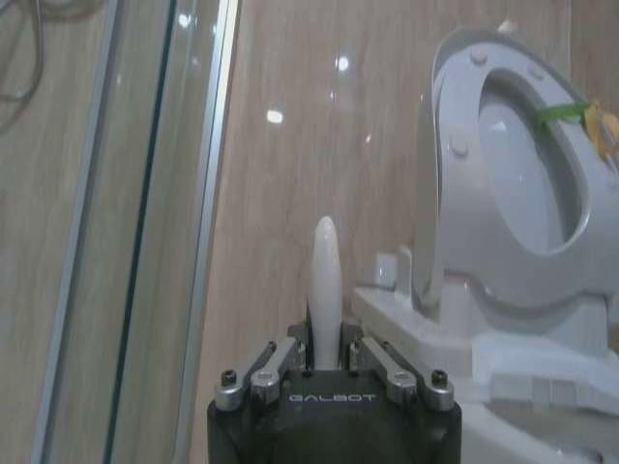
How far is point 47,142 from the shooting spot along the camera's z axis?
0.762 m

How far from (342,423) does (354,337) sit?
7.3 cm

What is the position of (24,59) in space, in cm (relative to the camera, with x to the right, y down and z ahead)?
(-70.3, -32.9, 77.4)

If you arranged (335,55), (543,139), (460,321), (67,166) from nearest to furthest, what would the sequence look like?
(460,321) < (543,139) < (67,166) < (335,55)

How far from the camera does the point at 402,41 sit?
949mm

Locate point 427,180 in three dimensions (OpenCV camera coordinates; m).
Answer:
(0.205, -0.075, 0.546)

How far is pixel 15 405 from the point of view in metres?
0.715

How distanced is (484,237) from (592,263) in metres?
0.216

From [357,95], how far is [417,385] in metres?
0.880

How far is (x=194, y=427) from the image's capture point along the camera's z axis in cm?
79.5

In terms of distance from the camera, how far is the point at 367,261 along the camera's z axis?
88.1 cm

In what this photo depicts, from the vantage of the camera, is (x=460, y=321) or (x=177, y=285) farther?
(x=177, y=285)

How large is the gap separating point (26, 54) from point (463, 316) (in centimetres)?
108.6

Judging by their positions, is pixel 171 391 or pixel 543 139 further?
pixel 171 391

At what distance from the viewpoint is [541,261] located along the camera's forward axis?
53.9cm

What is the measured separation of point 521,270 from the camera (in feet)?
1.762

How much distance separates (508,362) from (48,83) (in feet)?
3.618

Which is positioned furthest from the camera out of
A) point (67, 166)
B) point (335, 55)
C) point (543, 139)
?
point (335, 55)

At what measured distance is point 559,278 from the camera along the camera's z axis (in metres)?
0.549

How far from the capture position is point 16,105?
76.1cm

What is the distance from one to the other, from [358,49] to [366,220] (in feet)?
1.264

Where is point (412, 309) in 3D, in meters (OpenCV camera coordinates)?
(0.178, 0.095, 0.546)

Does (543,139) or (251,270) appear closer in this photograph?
(543,139)
